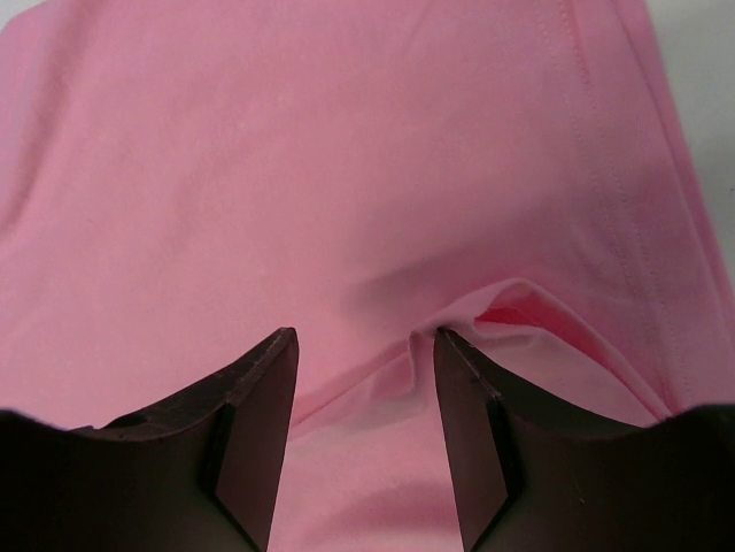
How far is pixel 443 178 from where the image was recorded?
166 mm

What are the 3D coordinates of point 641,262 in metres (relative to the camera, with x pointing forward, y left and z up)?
(0.150, -0.093, 0.004)

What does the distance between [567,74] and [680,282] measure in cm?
7.8

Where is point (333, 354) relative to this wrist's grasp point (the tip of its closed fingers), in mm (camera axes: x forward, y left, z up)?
(50, 13, -14)

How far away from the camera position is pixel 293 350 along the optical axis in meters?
0.144

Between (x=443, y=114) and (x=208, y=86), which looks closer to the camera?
(x=443, y=114)

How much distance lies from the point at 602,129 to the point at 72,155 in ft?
0.763

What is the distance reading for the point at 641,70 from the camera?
139 millimetres

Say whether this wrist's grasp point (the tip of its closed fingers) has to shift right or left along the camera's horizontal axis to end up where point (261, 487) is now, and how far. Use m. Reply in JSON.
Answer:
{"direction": "left", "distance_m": 0.023}

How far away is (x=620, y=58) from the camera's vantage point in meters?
0.140

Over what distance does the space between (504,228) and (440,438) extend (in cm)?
9.2

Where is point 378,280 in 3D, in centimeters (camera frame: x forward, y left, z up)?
(18.4, -0.6, -0.2)

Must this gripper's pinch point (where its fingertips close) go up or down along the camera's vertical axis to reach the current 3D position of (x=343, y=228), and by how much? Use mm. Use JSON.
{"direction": "up", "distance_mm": 39}

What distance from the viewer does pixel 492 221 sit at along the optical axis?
16.4 centimetres

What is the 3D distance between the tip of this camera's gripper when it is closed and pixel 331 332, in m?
0.049

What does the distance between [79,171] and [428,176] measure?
173mm

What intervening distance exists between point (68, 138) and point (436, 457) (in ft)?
0.750

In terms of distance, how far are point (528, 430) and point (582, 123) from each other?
120 millimetres

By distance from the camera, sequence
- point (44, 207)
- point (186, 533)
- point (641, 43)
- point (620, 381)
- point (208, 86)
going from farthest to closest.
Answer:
point (44, 207), point (208, 86), point (620, 381), point (641, 43), point (186, 533)

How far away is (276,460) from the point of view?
0.118 meters

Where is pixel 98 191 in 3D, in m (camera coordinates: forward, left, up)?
(0.220, 0.130, 0.040)

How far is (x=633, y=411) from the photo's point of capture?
0.161 m

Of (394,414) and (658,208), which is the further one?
(394,414)

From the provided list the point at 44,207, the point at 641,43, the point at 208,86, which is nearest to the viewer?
the point at 641,43

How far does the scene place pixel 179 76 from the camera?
19.1 cm

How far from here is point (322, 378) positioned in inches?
8.00

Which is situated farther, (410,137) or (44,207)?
(44,207)
